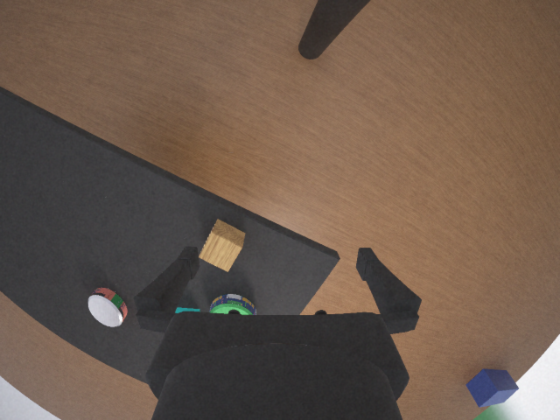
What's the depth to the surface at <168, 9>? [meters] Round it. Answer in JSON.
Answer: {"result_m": 0.74}
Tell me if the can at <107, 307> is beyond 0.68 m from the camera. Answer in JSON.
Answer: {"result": false}
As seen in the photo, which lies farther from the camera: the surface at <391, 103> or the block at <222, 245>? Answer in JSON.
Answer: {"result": "surface at <391, 103>"}
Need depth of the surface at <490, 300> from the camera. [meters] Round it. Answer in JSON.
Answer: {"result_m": 1.34}
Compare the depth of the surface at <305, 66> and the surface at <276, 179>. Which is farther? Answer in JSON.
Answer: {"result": "surface at <276, 179>"}
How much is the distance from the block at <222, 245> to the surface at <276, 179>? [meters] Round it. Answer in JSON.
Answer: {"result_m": 0.67}
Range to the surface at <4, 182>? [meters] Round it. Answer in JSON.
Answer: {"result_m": 0.35}
